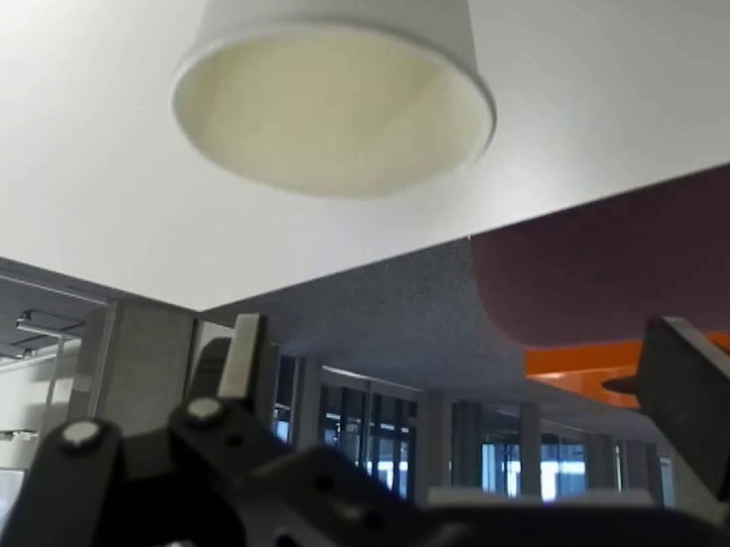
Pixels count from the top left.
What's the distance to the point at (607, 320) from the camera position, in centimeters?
55.0 centimeters.
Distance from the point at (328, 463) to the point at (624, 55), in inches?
9.3 inches.
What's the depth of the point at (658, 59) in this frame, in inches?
10.8 inches.
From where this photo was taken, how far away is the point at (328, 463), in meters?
0.095 meters.
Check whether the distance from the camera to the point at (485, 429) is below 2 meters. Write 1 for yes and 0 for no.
0
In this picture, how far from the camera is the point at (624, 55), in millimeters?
273 millimeters.
